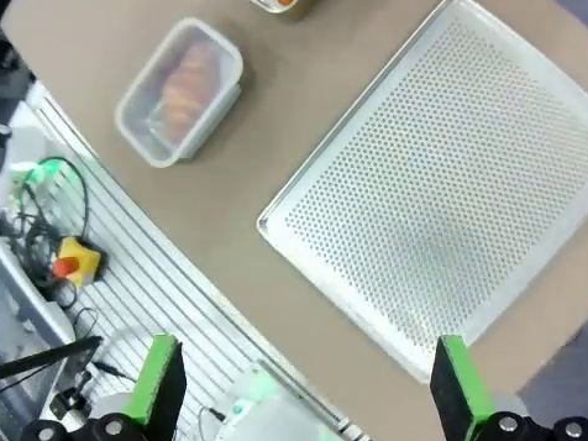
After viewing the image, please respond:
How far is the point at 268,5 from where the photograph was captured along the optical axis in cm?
58.0

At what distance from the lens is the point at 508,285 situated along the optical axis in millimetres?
493

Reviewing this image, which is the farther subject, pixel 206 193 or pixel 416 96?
pixel 206 193

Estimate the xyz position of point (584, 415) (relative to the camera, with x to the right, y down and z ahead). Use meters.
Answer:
(0.996, 0.680, 1.209)

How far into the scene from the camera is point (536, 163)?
0.482m

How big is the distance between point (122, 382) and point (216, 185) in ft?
1.716

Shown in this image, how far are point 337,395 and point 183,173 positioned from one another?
0.381 metres

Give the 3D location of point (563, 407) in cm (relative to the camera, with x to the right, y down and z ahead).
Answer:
(91.2, 64.0, 123.6)

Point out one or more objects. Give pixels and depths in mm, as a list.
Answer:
- tray (451, 178): 517 mm
- container (180, 89): 581 mm

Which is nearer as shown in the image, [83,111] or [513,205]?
[513,205]

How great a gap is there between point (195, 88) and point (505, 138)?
410mm

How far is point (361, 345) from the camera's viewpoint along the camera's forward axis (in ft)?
1.843

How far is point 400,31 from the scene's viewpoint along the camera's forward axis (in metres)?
0.529

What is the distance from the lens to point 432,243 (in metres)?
0.526

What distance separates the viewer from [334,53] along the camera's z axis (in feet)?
1.833

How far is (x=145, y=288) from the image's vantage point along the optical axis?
0.835 meters

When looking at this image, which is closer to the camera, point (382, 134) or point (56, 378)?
point (382, 134)

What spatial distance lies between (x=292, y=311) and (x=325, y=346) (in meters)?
0.064
